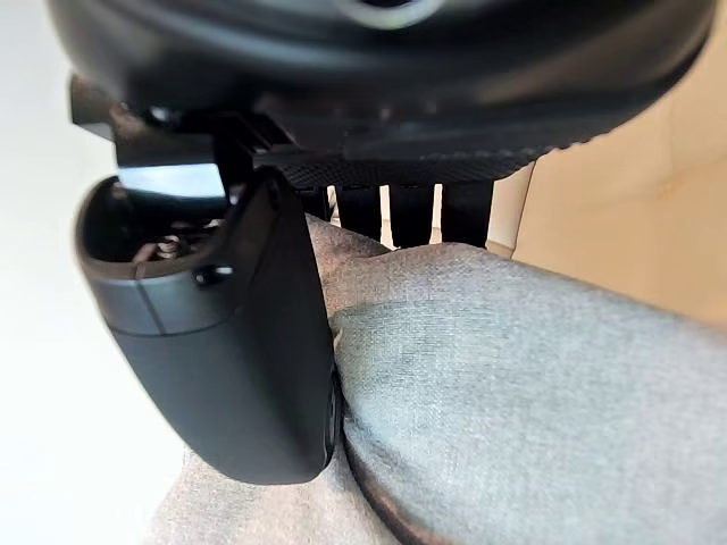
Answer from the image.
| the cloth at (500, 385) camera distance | 9.2 cm |
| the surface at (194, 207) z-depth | 5.8 cm |
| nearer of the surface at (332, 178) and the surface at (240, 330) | the surface at (240, 330) |
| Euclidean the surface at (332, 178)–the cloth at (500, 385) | 7.0 cm |
